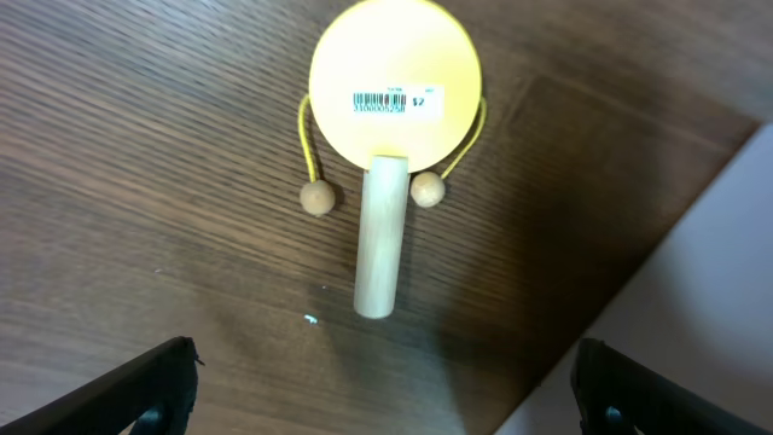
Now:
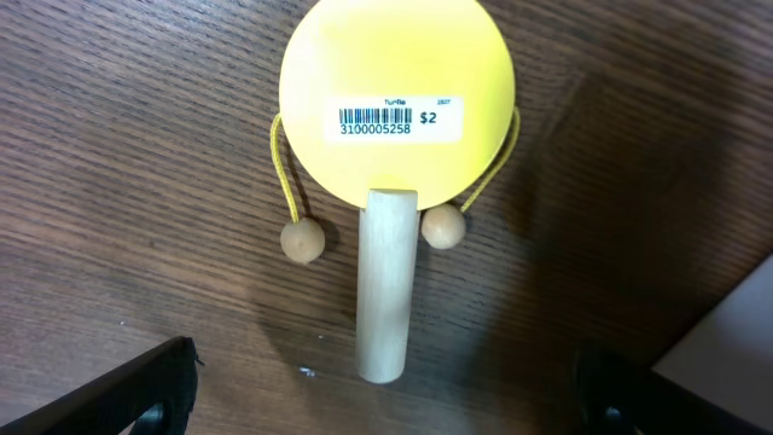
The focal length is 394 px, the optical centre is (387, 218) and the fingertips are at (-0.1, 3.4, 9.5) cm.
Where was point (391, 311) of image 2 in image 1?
[385, 253]
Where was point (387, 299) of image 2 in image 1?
[382, 243]
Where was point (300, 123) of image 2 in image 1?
[325, 102]
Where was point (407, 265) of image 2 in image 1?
[399, 216]
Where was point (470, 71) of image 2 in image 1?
[449, 69]
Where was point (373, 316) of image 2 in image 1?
[371, 258]
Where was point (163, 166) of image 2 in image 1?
[210, 135]
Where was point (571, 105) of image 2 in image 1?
[524, 100]
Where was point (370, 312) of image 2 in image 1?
[368, 254]
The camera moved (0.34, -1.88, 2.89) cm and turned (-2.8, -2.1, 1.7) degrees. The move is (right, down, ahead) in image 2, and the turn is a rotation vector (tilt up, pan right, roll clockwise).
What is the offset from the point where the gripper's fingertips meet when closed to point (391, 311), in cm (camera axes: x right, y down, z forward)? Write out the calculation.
Same point in image 1: (385, 253)
Lens distortion: small
Without the rotation = (385, 253) rotated by (2.8, 2.1, -1.7) degrees = (400, 234)
Shift in y = 234 − 311 = -77 px
Pixels from centre = 234 − 218 = 16 px
Depth = (focal length × move down − pixels from centre × move ahead) / shift = (394 × (-1.88) − 16 × 2.89) / (-77) = (-740.72 − 46.24) / (-77) = -786.96 / (-77) = 10.2 cm
Right of the camera = (x − centre x) × depth / focal length = (391 − 387) × 10.2 / 394 = 0.1 cm
Down from the camera = (y − centre y) × depth / focal length = (311 − 218) × 10.2 / 394 = 2.4 cm
Offset = (right, down, depth) − fingertips = (0.1, 2.4, 10.2) − (-0.1, 3.4, 9.5) = (0.2, -1.0, 0.7) cm
Between the fingers? maybe
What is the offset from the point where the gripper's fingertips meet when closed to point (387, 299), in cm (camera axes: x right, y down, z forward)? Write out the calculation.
Same point in image 1: (382, 243)
Lens distortion: small
Without the rotation = (382, 243) rotated by (2.8, 2.1, -1.7) degrees = (397, 224)
Shift in y = 224 − 299 = -75 px
Pixels from centre = 224 − 218 = 6 px
Depth = (focal length × move down − pixels from centre × move ahead) / shift = (394 × (-1.88) − 6 × 2.89) / (-75) = (-740.72 − 17.34) / (-75) = -758.06 / (-75) = 10.1 cm
Right of the camera = (x − centre x) × depth / focal length = (387 − 387) × 10.1 / 394 = 0.0 cm
Down from the camera = (y − centre y) × depth / focal length = (299 − 218) × 10.1 / 394 = 2.1 cm
Offset = (right, down, depth) − fingertips = (0.0, 2.1, 10.1) − (-0.1, 3.4, 9.5) = (0.1, -1.3, 0.6) cm
Between the fingers? maybe
